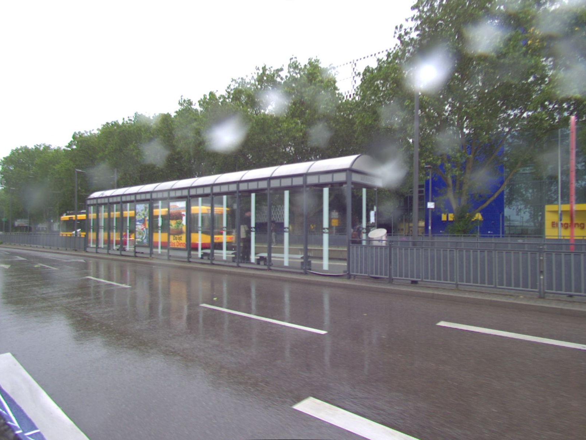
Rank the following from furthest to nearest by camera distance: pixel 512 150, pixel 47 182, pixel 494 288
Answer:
1. pixel 47 182
2. pixel 512 150
3. pixel 494 288

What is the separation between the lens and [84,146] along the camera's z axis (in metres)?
52.9

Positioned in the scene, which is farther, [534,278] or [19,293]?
[19,293]

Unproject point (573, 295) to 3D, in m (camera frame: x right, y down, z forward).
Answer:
(4.78, 1.25, 6.25)

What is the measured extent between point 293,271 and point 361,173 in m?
3.18

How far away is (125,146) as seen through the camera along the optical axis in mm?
52927

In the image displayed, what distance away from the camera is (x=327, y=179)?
9.42 metres

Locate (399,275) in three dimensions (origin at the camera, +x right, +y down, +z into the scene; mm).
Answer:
(2355, 1201, 8120)

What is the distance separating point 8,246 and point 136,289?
21579 mm

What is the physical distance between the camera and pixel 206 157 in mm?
39931

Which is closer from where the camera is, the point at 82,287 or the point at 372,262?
the point at 372,262

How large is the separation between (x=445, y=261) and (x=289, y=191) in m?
4.57

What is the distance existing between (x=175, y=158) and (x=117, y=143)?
960cm

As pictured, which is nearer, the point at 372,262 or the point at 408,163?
the point at 372,262

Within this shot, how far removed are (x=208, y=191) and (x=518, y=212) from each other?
49.5 m

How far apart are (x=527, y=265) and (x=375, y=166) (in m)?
4.48

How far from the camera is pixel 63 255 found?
65.3 feet

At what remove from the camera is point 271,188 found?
35.0ft

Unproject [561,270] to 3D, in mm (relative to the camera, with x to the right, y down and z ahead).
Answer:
(4597, 846, 6269)

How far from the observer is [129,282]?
1701cm

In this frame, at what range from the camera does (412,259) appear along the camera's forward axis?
7.89 meters

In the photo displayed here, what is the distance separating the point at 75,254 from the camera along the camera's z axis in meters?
19.2

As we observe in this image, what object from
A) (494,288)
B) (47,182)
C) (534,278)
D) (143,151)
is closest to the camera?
(534,278)
